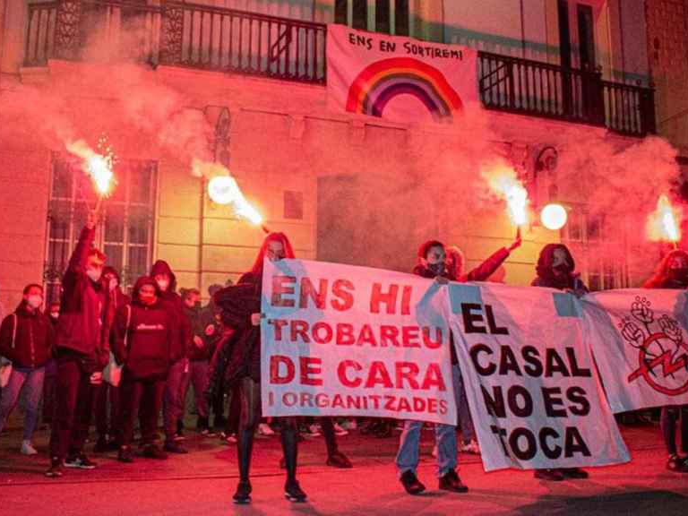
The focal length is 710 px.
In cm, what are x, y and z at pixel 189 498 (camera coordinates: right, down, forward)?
(-105, 163, 480)

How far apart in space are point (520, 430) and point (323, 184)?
791 cm

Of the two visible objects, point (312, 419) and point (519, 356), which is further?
point (312, 419)

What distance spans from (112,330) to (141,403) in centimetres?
77

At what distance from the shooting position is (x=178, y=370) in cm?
744

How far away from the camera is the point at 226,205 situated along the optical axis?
11.0 m

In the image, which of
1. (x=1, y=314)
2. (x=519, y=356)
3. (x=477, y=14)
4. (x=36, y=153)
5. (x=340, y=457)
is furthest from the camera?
(x=477, y=14)

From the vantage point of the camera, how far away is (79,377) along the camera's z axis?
229 inches

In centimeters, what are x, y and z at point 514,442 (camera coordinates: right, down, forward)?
(115, 124, 483)

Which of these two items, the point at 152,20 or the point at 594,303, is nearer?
the point at 594,303

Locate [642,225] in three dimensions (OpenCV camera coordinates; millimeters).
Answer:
(5683, -622, 13718)

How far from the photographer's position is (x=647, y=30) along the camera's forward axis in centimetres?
1491

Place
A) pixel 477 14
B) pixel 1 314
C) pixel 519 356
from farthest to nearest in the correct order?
pixel 477 14
pixel 1 314
pixel 519 356

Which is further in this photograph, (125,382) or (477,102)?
(477,102)

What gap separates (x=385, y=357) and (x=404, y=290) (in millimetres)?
520

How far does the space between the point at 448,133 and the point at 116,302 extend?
722cm

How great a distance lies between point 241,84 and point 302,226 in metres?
2.40

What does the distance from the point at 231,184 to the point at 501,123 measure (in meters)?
5.02

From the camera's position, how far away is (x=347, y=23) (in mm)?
12678

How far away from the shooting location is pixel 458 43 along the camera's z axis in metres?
13.2

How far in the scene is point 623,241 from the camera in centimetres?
1380

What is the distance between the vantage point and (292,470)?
4727 mm

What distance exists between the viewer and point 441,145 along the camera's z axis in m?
12.5
